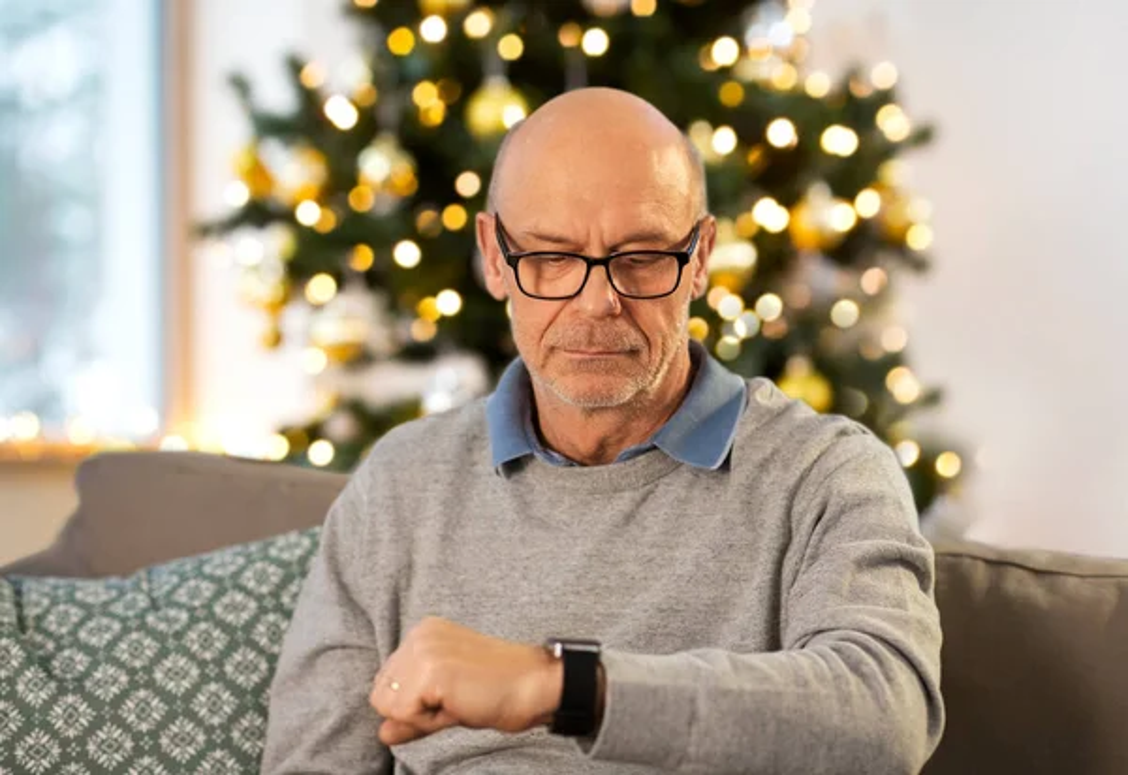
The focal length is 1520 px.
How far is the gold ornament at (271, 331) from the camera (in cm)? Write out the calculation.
Edge pixels: (271, 317), (271, 349)
Actual size ≈ 7.0 cm
Size in the image = 349 - 317 = 32 px
Depth = focal length · actual size / size in the image = 1520 · 7.0 / 32 = 332.5 cm
